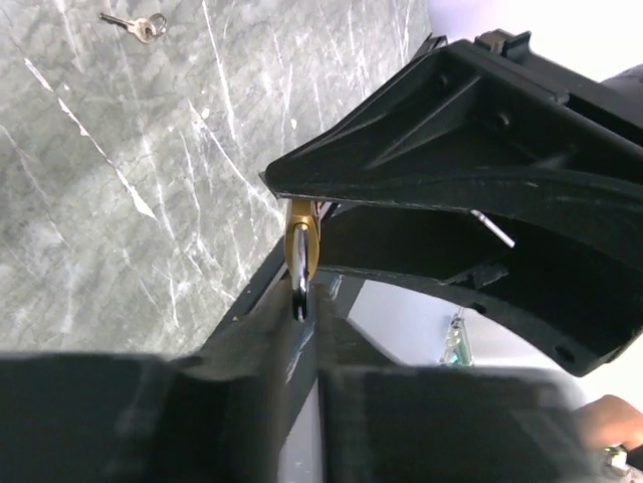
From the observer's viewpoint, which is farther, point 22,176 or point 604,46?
point 604,46

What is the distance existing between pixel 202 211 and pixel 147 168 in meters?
0.054

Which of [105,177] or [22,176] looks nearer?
[22,176]

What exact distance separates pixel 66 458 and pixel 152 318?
0.869 feet

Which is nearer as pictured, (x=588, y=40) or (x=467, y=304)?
(x=467, y=304)

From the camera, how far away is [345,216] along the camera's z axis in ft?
0.576

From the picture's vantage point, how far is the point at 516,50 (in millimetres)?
135

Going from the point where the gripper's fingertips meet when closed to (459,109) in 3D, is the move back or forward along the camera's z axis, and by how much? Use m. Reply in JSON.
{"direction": "back", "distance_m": 0.020}

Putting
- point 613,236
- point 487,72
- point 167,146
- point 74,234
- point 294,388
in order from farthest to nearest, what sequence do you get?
point 294,388
point 167,146
point 74,234
point 487,72
point 613,236

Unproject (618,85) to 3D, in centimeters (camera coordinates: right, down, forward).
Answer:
(9.8, -5.2, 12.8)

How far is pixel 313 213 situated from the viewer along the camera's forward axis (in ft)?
0.451

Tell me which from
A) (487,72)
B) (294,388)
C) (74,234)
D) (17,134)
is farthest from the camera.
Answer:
(294,388)

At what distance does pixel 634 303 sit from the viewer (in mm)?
118

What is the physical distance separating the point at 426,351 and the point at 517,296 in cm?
64.6

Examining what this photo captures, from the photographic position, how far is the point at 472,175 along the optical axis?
0.109 m

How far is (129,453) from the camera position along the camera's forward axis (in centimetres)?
3.5

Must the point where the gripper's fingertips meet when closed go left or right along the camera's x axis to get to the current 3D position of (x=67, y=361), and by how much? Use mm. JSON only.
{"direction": "left", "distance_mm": 17}

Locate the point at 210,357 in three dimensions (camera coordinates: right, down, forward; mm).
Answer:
(-22, 23, 78)

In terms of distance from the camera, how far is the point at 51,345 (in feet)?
0.729

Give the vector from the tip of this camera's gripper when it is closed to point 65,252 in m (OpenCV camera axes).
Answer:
(-0.141, -0.013, 0.075)

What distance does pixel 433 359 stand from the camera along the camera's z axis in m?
0.785

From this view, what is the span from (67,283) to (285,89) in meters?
0.249

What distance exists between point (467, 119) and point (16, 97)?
220mm

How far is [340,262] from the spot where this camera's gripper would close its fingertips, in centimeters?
2.1

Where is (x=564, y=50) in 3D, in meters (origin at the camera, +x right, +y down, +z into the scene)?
(0.401, -0.317, 0.639)

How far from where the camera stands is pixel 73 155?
0.737ft
